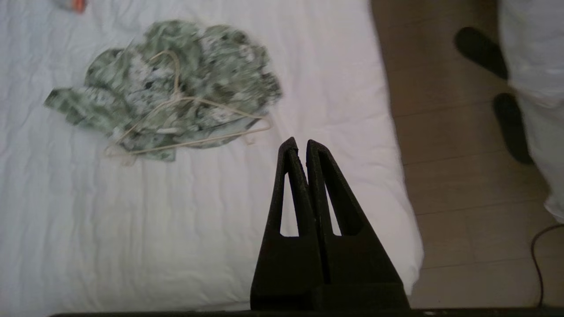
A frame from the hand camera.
| closer to camera (the shirt near (198, 75) vs pixel (428, 218)) | The shirt near (198, 75) |
| the shirt near (198, 75)–pixel (363, 24) distance | 39 centimetres |
| camera-to-pixel (137, 113) distance | 65 centimetres |
| depth of pixel (525, 169) | 107 centimetres |
| pixel (259, 218) distance from viewpoint | 60 centimetres |
| direct distance pixel (259, 218)–pixel (66, 215) | 48 centimetres |
